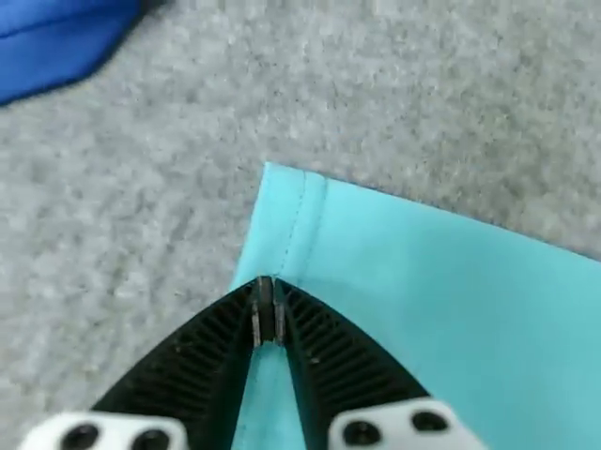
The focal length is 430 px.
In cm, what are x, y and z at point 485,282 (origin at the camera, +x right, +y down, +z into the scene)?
(6.1, 2.0, 13.4)

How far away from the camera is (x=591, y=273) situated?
0.450 feet

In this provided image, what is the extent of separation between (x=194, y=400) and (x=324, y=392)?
2.5cm

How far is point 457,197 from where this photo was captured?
5.55 inches

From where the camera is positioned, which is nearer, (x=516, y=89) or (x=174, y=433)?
(x=174, y=433)

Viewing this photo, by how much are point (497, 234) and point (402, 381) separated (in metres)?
0.072

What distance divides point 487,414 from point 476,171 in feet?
0.251

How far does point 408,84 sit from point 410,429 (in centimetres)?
10.6

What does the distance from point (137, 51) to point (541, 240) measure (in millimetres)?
144

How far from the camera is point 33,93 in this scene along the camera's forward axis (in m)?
0.127

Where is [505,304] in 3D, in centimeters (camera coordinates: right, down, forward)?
(6.7, 2.6, 13.4)

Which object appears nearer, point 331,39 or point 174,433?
point 174,433

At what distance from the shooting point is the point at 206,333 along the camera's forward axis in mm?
101

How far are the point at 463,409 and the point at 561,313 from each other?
4.4cm

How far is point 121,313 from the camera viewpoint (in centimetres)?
13.0

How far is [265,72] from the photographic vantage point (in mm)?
135

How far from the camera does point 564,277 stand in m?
0.136

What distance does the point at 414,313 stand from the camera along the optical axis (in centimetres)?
13.1

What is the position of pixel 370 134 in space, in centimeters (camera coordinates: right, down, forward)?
(2.6, -2.8, 13.8)

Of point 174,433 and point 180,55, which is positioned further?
point 180,55

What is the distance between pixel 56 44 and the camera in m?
0.122
